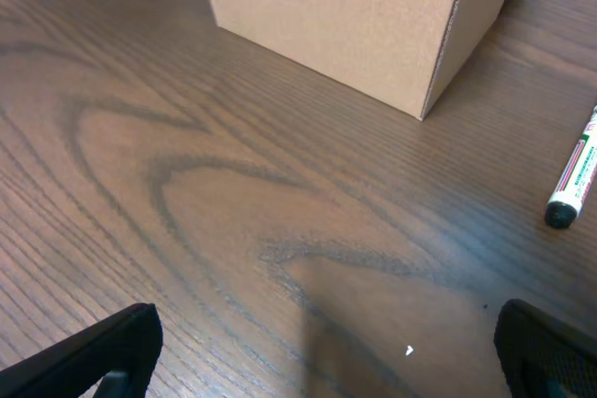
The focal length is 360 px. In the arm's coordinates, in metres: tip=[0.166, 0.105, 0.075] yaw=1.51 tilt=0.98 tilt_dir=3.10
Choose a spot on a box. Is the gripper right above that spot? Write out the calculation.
Box: at (391, 45)
Going straight down, the gripper lands at: (330, 367)
Offset right in the image: about 0.038 m
Offset up in the image: about 0.165 m
Image right, in the arm's axes = (cos(yaw), sin(yaw)) = (cos(1.51), sin(1.51)) = (0.061, 0.998)
Image up, in the arm's axes = (-sin(yaw), cos(yaw)) = (-0.998, 0.061)
Move = offset right * image right + offset up * image up = 0.038 * (0.061, 0.998) + 0.165 * (-0.998, 0.061) = (-0.162, 0.048) m
Target = tip + move = (0.166, 0.105) + (-0.162, 0.048) = (0.004, 0.153) m
Length of the move = sqrt((-0.162)^2 + 0.048^2) = 0.169 m
Lined up (within 0.02 m)? 0.169 >= 0.02, so no
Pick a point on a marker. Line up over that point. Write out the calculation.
Marker: at (564, 208)
Going straight down, the gripper lands at: (330, 367)
Offset right in the image: about 0.127 m
Offset up in the image: about 0.077 m
Image right, in the arm's axes = (cos(yaw), sin(yaw)) = (cos(1.51), sin(1.51)) = (0.061, 0.998)
Image up, in the arm's axes = (-sin(yaw), cos(yaw)) = (-0.998, 0.061)
Move = offset right * image right + offset up * image up = 0.127 * (0.061, 0.998) + 0.077 * (-0.998, 0.061) = (-0.069, 0.131) m
Target = tip + move = (0.166, 0.105) + (-0.069, 0.131) = (0.097, 0.236) m
Length of the move = sqrt((-0.069)^2 + 0.131^2) = 0.148 m
Lined up before moving (within 0.02 m)? 0.148 >= 0.02, so no
